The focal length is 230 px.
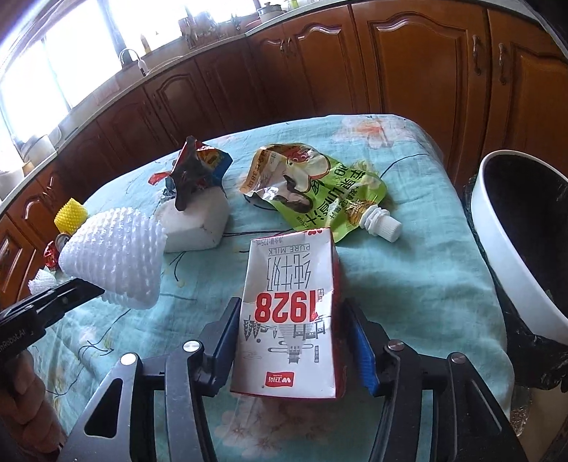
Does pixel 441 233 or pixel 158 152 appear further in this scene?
pixel 158 152

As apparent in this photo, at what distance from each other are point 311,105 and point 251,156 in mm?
980

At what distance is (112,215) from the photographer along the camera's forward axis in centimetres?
11.6

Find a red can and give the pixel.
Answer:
[52, 249]

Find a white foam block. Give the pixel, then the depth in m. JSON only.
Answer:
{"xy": [199, 223], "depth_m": 0.170}

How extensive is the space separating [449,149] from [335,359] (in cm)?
76.0

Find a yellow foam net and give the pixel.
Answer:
[70,215]

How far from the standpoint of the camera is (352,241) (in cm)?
15.0

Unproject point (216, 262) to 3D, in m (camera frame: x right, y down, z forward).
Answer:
(-0.056, 0.026, 0.178)

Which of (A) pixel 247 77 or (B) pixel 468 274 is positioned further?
(A) pixel 247 77

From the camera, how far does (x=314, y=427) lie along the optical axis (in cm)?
8.0

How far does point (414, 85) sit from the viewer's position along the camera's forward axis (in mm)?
512

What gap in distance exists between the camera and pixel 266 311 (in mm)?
97

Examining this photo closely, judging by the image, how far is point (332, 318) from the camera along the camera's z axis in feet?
0.282

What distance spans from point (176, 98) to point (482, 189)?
156.5 centimetres

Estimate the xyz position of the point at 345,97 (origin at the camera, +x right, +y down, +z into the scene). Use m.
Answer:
(0.257, -0.577, 0.829)

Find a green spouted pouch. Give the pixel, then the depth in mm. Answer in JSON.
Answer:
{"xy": [323, 191], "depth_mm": 174}

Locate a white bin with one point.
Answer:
(506,256)

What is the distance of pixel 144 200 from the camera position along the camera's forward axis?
1.051 feet

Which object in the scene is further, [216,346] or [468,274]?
[468,274]

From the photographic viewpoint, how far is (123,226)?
11.6cm
